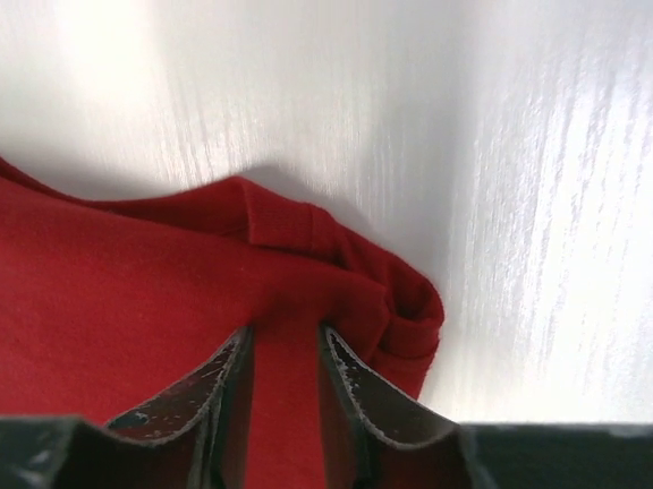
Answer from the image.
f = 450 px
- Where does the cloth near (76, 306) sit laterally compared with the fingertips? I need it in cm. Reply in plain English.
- 8.6 centimeters to the left to line up with the cloth near (76, 306).
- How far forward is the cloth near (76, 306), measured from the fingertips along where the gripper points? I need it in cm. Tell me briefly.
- Around 2.5 centimeters to go.
